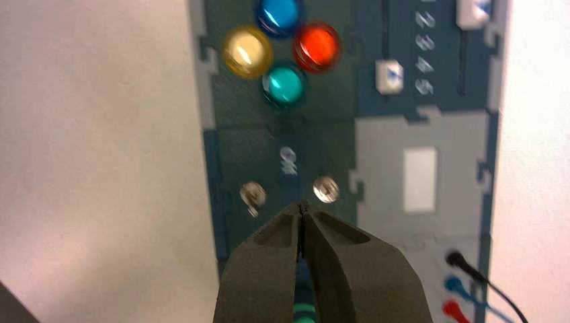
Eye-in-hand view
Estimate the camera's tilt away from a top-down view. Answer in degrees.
11
